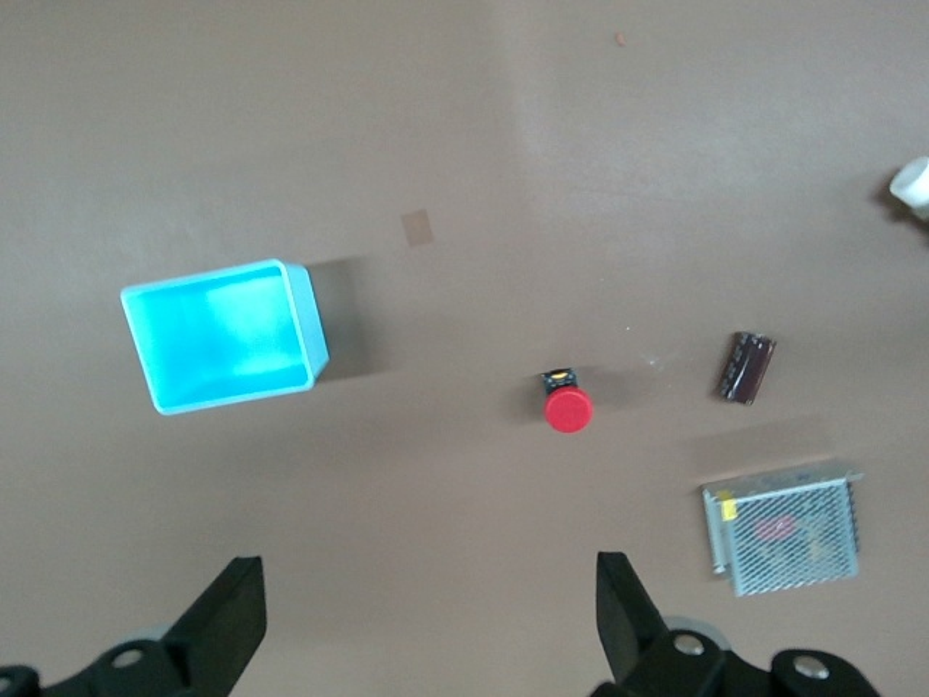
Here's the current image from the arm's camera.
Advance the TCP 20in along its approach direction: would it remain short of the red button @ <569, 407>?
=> no
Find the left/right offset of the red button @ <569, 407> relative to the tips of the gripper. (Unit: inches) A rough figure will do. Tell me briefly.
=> 4in right.
